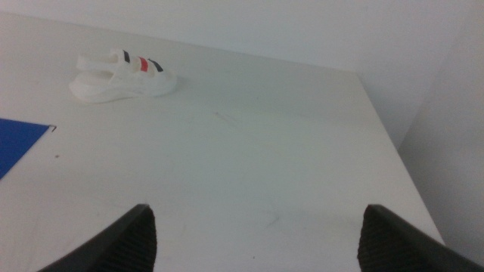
To point the jaws dead-on at the shoe at (x=121, y=75), how much should they move horizontally and vertically in the end effector's frame?

Roughly 5.9 inches left and 0.0 inches up.

20 inches forward along the gripper axis — would that still leave it short of the shoe at (x=121, y=75)?

No.

